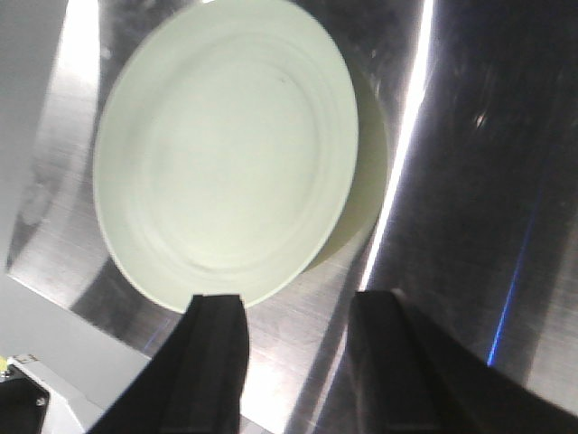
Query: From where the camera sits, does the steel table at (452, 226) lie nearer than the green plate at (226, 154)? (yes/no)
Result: Yes.
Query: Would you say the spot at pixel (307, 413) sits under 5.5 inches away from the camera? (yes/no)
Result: No.
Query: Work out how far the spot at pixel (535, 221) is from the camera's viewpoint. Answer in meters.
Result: About 0.226 meters.
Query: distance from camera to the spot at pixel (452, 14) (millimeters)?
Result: About 259 millimeters.
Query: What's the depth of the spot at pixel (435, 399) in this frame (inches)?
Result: About 2.9 inches.
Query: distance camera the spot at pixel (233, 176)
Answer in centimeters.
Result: About 29.6 centimeters.
